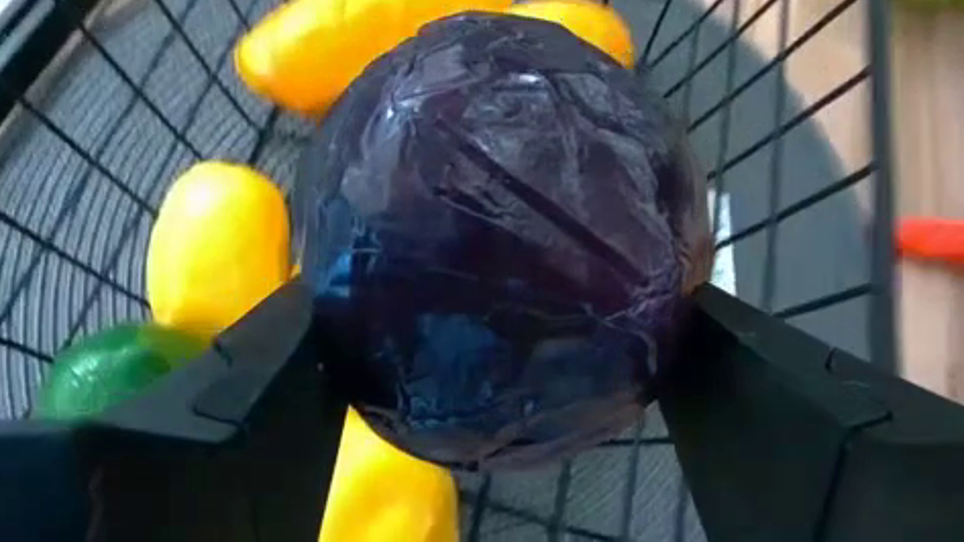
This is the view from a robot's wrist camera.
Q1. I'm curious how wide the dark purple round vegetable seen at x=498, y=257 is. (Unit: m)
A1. 0.054 m, roughly.

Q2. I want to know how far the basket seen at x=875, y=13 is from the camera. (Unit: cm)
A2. I'd say 17.0 cm.

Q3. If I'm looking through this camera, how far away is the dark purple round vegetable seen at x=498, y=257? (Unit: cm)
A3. Depth: 7.5 cm.

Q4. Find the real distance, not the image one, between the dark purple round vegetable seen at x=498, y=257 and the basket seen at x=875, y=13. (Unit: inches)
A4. They're about 5.9 in apart.

